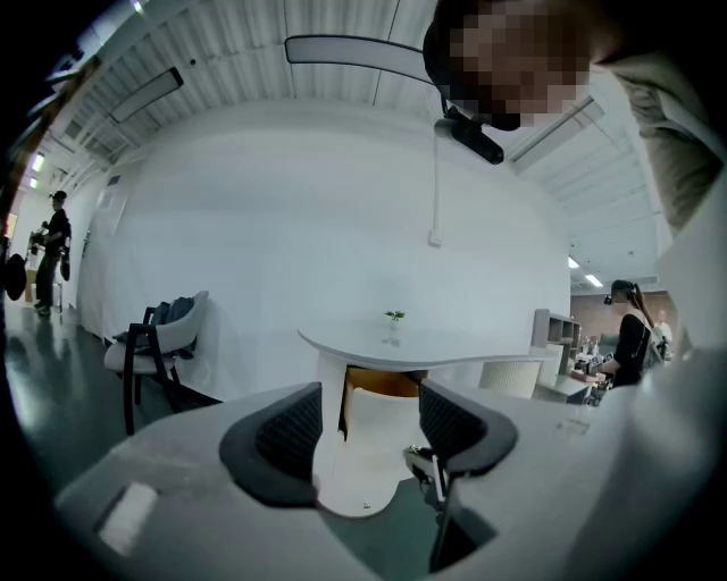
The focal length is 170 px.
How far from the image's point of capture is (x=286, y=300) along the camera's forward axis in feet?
2.86

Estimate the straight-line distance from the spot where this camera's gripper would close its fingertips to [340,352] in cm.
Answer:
23.3

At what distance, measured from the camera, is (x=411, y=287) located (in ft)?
3.19

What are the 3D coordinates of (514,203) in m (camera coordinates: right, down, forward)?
(1.319, -0.815, 1.161)

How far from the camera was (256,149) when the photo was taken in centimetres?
87.3

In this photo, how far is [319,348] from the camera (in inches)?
13.68

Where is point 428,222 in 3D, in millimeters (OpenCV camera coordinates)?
(388, -451, 1012)

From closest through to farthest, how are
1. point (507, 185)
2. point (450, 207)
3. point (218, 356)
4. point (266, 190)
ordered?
1. point (218, 356)
2. point (266, 190)
3. point (450, 207)
4. point (507, 185)

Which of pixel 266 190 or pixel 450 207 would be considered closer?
pixel 266 190

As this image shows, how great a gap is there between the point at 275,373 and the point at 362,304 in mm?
632

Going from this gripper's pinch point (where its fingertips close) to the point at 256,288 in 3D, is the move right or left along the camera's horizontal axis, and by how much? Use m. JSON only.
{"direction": "left", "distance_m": 0.625}

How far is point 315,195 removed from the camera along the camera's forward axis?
0.92 metres

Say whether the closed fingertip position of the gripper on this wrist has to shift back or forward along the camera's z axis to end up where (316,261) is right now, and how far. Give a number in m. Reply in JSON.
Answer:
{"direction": "forward", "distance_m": 0.794}

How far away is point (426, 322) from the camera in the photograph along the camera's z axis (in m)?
0.97

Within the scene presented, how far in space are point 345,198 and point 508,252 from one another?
4.168ft

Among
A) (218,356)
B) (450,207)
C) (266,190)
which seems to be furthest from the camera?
(450,207)

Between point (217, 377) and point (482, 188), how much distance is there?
2308 mm

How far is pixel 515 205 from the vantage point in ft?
3.81

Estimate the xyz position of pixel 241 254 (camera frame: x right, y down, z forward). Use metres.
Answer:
(-0.727, -0.224, 0.843)

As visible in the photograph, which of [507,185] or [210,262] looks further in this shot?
[507,185]

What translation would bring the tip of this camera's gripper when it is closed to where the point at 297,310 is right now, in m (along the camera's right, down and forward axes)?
(-0.387, 0.037, 0.766)

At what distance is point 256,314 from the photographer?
0.84 meters

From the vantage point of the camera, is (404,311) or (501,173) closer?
(404,311)

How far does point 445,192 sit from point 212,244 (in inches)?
61.84

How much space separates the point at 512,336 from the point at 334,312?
133.6 centimetres

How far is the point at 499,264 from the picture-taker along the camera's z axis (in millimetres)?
1083

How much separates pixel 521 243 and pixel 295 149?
190.7cm
